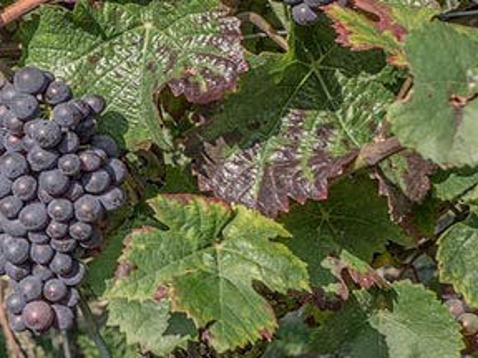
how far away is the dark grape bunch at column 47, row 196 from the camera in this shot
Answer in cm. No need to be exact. That's 114 cm.
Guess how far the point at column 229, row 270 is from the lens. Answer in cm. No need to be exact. 115 cm, roughly.
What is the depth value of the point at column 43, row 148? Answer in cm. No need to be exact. It's roughly 112 cm from the lens.
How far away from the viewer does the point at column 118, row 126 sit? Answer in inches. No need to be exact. Its depth is about 46 in.
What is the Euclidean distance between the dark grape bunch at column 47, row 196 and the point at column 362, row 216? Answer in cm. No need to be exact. It comes to 27 cm.
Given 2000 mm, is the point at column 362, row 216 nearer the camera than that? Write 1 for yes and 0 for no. 1
